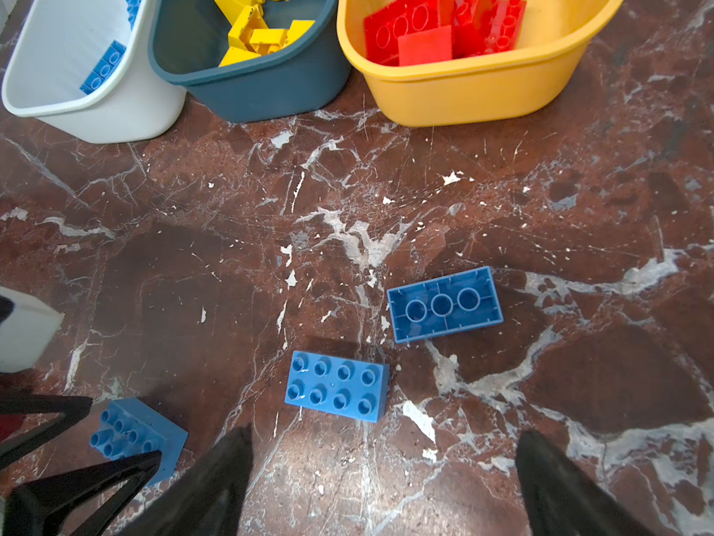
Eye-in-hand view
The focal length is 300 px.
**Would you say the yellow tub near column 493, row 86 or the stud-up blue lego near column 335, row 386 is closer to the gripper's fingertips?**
The stud-up blue lego

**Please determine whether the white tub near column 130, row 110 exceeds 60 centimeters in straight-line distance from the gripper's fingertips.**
No

